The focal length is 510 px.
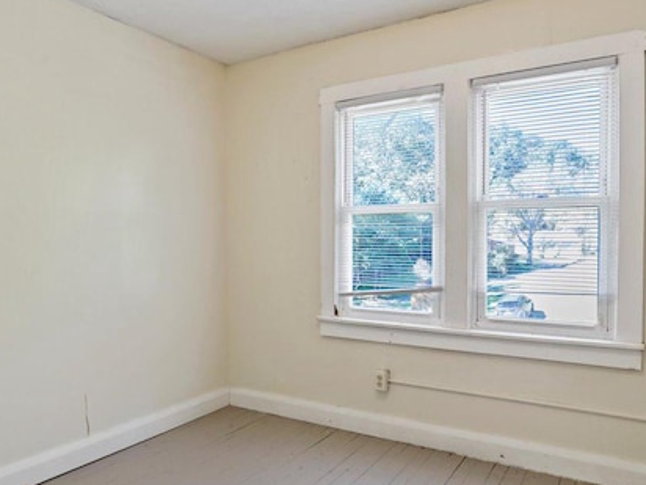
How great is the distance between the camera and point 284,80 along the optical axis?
3.53 metres

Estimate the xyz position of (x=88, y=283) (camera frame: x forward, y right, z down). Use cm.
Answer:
(286, -132, 23)

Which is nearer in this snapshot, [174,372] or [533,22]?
[533,22]

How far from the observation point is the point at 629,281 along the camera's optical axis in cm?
241

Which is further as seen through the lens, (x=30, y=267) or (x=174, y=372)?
(x=174, y=372)

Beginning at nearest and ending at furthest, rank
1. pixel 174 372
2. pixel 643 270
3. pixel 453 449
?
pixel 643 270 < pixel 453 449 < pixel 174 372

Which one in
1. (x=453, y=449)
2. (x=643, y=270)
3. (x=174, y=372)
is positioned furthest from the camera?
(x=174, y=372)

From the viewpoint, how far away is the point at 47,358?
2658 millimetres

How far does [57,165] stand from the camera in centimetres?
271

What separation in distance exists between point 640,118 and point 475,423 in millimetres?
1776

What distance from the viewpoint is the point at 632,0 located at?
241 centimetres

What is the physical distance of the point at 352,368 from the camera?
3.25 m

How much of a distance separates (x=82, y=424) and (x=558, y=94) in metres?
3.12

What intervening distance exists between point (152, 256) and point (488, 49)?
235cm

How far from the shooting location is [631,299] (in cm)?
240

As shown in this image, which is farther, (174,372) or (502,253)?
(174,372)

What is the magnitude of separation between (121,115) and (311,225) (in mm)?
1345

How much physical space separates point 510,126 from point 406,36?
844 mm

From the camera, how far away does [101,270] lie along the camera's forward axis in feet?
9.60

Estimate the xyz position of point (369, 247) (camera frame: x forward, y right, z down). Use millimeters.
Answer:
(3255, 299, 32)

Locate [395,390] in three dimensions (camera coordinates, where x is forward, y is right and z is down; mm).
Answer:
(3080, 447, 904)

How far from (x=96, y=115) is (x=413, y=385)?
242 centimetres

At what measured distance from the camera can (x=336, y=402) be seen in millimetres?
3300
